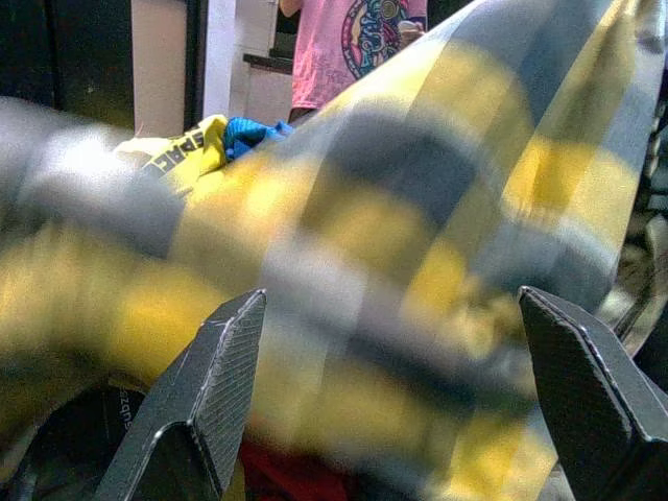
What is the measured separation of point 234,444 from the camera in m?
0.086

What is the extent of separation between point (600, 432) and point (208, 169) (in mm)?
370

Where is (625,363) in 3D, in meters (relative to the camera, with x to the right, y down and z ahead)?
(0.054, 0.021, 0.077)

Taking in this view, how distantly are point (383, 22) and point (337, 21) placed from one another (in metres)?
0.114

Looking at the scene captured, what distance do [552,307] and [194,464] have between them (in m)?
0.080

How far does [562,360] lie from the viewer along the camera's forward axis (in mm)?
88

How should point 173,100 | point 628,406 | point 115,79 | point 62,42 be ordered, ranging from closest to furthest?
point 628,406, point 62,42, point 115,79, point 173,100

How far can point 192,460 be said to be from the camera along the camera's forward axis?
0.070 metres

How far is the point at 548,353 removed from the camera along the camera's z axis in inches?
3.70

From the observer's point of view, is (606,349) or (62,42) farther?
(62,42)

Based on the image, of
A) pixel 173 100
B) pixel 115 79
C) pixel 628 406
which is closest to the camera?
pixel 628 406

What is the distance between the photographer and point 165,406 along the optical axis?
0.071m

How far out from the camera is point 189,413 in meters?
0.068

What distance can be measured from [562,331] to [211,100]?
1.007 meters

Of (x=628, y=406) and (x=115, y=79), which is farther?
(x=115, y=79)

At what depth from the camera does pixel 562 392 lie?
0.286 feet

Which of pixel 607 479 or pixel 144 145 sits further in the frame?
pixel 144 145

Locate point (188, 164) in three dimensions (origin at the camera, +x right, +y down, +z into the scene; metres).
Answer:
(-0.128, -0.075, 0.370)

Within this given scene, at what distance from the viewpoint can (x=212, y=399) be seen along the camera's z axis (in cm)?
7.5

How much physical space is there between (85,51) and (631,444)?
368 millimetres

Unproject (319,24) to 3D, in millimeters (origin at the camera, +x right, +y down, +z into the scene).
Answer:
(-36, -552, 1032)

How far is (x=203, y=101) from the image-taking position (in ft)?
3.112
